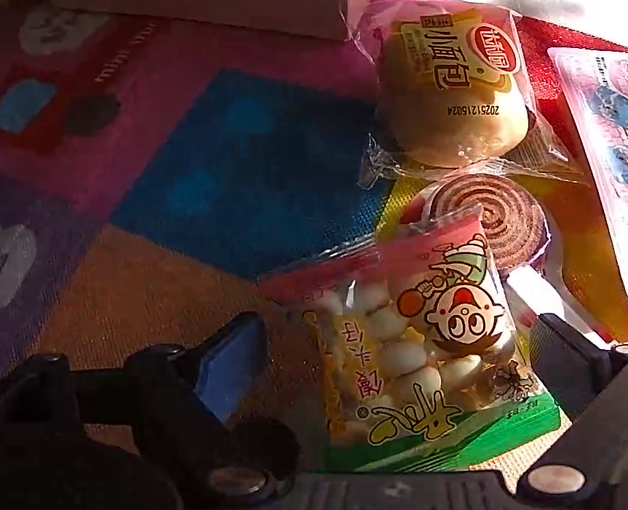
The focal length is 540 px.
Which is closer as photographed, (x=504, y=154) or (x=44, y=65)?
(x=504, y=154)

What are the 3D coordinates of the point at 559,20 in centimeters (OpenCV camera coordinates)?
(13.5, -13.0, 26.0)

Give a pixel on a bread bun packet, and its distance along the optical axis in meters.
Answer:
[451,91], 0.185 meters

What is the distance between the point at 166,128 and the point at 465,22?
5.41 inches

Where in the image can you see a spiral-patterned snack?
[491,218]

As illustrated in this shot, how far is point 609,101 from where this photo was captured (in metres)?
0.193

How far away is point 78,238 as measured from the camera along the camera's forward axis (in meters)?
0.206

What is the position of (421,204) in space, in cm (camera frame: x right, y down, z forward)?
(4.1, -1.9, 20.4)

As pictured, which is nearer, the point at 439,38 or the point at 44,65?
the point at 439,38

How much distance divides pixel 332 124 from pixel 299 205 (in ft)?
0.147

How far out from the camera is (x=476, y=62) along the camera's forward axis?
0.189 meters

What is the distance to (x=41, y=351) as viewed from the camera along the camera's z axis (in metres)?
0.182

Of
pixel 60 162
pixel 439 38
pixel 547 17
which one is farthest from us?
pixel 547 17

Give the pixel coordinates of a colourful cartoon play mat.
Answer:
(215,167)

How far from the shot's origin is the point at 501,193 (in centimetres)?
18.5

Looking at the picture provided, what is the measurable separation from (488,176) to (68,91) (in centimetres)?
21.1

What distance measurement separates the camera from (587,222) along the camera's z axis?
0.192 m

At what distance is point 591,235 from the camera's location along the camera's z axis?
18.9cm

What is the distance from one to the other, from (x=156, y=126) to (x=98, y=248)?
6.5cm

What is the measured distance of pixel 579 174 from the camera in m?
0.202
